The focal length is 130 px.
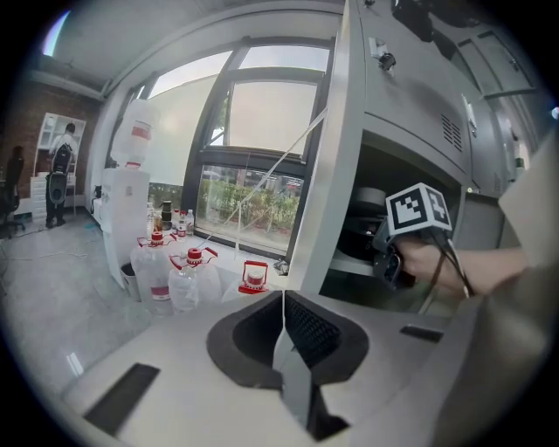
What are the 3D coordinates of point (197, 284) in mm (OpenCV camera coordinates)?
(-335, 235, 463)

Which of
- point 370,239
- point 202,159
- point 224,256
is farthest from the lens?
point 202,159

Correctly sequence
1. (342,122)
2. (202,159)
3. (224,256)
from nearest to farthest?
(342,122) < (224,256) < (202,159)

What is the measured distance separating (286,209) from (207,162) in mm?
716

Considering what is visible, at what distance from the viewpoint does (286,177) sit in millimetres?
865

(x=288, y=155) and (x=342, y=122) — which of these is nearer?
(x=342, y=122)

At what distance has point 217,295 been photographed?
53.7 centimetres

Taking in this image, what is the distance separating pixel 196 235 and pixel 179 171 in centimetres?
60.7

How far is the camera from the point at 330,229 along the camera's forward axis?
0.166 m

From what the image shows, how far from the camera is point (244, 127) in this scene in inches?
34.91

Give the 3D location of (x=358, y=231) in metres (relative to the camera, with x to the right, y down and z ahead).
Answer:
(0.154, 0.010, 0.236)

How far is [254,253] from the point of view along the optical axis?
920mm

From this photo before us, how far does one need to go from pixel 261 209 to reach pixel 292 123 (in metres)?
0.683

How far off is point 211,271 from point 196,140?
38.56 inches

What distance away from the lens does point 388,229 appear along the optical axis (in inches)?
7.06

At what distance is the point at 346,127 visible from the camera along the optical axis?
0.139 m

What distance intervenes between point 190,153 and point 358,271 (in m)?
1.245

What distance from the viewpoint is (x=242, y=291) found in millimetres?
421

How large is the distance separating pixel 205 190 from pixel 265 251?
0.699m

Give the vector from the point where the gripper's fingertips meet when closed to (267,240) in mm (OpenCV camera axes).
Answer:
(-98, 50, 866)

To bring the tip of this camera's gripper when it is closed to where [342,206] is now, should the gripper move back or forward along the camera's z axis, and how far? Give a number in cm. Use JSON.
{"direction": "forward", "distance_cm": 4.8}

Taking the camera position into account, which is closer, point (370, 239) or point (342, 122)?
point (342, 122)

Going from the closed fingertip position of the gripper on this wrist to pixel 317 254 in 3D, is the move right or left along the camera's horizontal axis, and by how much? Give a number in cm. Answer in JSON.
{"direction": "right", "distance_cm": 4.4}

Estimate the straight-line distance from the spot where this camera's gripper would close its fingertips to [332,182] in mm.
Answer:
133

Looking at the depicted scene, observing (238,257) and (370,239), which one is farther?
(238,257)

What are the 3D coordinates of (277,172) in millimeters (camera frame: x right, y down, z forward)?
(-17, -368, 849)

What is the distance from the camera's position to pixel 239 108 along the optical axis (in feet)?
2.805
